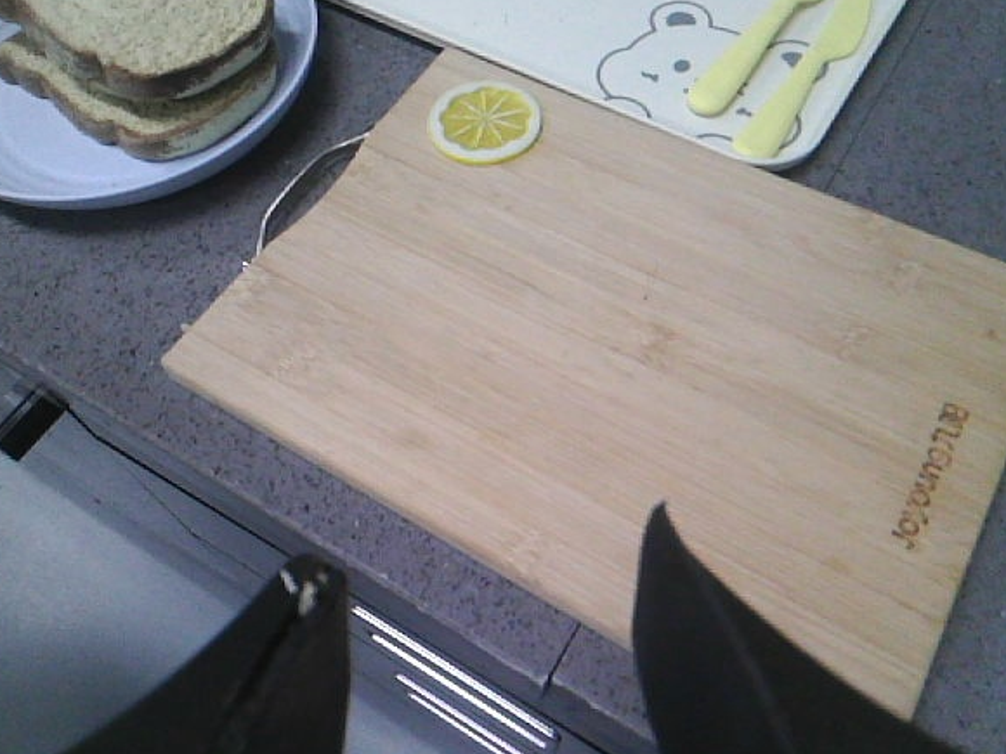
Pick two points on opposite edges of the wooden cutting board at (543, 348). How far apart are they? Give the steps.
Actual size ≈ 32.5 cm
Edges: (271, 243), (982, 519)
Size in the image = √((982 − 271)² + (519 − 243)²) = 763 px
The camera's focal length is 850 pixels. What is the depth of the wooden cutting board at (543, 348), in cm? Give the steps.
Depth = focal length × actual size ÷ size in the image = 850 × 32.5 ÷ 763 = 36.2 cm
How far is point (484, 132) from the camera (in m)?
0.44
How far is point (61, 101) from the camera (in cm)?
46.4
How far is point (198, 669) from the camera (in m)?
0.08
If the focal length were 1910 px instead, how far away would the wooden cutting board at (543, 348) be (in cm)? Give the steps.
Depth = focal length × actual size ÷ size in the image = 1910 × 32.5 ÷ 763 = 81.4 cm
